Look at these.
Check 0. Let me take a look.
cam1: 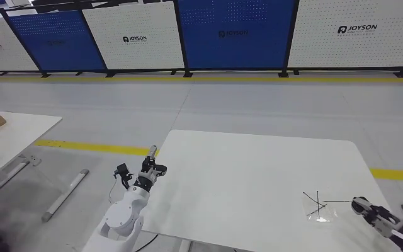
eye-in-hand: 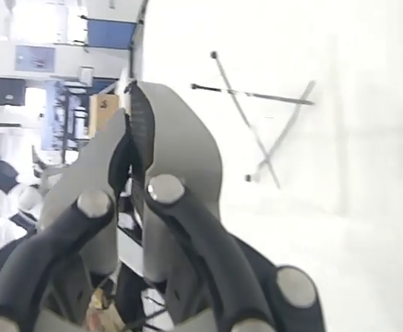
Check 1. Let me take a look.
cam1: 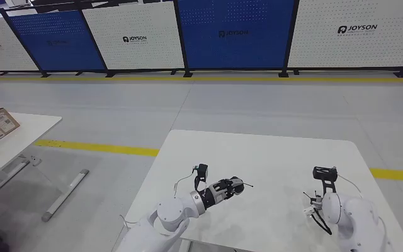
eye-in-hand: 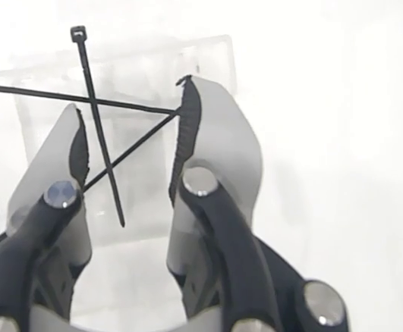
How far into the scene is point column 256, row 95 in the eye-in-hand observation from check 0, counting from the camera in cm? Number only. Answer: 26.6
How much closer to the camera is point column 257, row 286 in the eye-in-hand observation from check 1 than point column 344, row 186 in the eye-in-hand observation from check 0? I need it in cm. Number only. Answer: 11.1
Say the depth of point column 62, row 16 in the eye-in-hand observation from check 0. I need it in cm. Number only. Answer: 555.8
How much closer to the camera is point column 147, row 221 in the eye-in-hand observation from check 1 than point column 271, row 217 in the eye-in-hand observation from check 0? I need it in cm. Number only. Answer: 8.1
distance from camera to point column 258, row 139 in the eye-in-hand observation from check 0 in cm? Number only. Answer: 26.2
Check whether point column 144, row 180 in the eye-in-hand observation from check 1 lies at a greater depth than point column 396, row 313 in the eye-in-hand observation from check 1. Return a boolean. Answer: false
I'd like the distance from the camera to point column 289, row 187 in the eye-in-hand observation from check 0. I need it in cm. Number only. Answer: 22.5
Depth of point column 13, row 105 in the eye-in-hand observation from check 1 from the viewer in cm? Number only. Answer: 13.7
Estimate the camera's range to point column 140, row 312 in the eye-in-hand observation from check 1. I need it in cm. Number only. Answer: 17.7
